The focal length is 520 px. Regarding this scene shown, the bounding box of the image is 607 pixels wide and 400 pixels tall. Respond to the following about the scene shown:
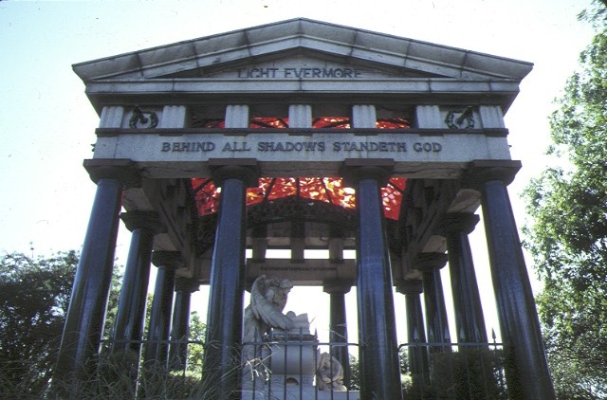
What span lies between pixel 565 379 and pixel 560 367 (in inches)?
232

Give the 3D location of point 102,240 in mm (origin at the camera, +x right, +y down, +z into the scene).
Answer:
(-4517, 908, 11633)

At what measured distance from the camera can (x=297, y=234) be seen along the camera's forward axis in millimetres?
20984

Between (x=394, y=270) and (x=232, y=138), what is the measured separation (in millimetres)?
10027

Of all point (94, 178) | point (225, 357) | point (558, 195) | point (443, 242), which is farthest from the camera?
point (558, 195)

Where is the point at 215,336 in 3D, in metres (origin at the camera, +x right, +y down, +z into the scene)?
(-1.78, 2.78, 10.49)

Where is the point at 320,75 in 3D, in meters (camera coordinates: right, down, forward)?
(0.45, -3.36, 13.91)

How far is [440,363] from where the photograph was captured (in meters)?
10.6

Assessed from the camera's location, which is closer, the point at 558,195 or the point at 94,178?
the point at 94,178

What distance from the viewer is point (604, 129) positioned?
19.4 metres

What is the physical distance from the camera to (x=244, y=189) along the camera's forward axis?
41.1 ft

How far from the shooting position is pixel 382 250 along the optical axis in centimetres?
1148

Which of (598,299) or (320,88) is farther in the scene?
(598,299)

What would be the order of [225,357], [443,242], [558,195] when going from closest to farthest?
[225,357] < [443,242] < [558,195]

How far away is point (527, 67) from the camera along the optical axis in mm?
13570

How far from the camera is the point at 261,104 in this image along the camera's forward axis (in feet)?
44.7

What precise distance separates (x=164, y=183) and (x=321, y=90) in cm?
617

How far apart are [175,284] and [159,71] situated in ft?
29.7

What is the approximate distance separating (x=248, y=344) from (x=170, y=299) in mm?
7989

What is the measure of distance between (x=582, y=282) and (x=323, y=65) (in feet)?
44.2

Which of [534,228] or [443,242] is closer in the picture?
[443,242]

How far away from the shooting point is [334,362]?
41.2ft

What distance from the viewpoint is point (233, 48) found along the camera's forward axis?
13719 mm
